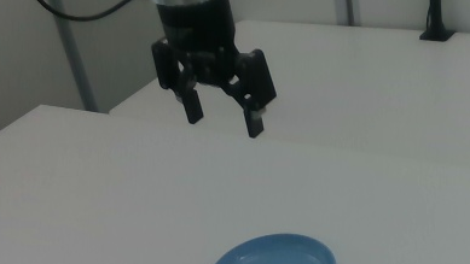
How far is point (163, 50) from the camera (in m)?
0.83
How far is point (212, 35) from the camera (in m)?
0.76
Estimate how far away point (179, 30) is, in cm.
75.7
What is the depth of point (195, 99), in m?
0.87
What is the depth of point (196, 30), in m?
0.75
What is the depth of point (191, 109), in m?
0.87
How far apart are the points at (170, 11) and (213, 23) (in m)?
0.04
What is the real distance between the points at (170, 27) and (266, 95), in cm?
12.3
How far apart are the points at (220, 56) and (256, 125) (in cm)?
9.0
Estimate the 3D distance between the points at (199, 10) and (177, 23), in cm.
2.8
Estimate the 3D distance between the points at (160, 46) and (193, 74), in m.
0.05
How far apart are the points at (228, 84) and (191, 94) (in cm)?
8.8
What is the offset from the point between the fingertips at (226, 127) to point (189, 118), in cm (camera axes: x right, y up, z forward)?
-4.6, 1.1, 1.0
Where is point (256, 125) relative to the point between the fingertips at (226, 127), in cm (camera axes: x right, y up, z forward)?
4.0, -0.2, -4.0
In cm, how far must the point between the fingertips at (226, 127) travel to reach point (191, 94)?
5.7
